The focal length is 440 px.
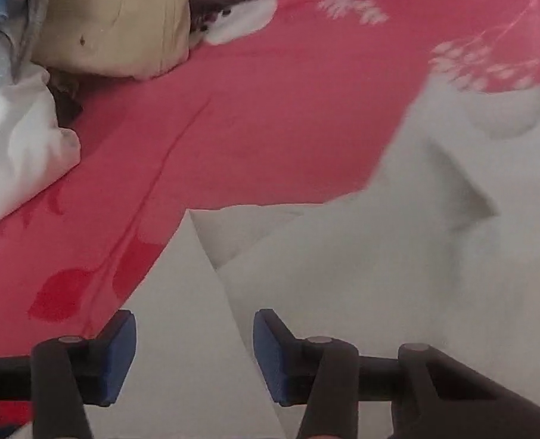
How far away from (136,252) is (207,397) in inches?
4.81

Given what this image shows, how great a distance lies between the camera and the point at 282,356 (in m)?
0.097

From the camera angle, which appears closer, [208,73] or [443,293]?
[443,293]

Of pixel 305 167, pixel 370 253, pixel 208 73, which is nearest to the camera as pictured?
pixel 370 253

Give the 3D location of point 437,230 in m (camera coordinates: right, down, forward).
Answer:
(0.086, 0.006, 0.215)

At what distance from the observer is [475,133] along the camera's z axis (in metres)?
0.232

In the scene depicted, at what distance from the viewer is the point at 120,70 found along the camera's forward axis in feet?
1.363

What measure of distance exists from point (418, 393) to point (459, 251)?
149mm

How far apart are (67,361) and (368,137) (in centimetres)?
24.8

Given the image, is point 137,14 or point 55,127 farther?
point 137,14

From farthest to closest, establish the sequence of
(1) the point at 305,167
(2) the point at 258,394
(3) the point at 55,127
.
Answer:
(3) the point at 55,127, (1) the point at 305,167, (2) the point at 258,394

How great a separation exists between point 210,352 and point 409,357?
0.130m

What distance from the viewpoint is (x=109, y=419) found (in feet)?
0.612

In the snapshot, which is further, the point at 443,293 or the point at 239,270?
the point at 239,270

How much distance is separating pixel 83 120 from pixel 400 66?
30.2 cm

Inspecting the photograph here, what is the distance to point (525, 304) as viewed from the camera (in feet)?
0.589

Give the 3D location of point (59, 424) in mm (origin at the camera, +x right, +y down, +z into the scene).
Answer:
(-31, 32, 58)

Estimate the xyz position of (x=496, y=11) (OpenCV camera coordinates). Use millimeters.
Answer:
(224, -191, 350)

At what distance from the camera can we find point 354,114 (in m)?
0.307

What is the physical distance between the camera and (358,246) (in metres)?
0.219

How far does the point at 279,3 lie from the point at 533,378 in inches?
16.58

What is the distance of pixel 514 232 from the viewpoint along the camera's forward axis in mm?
197

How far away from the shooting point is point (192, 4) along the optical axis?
47.1cm
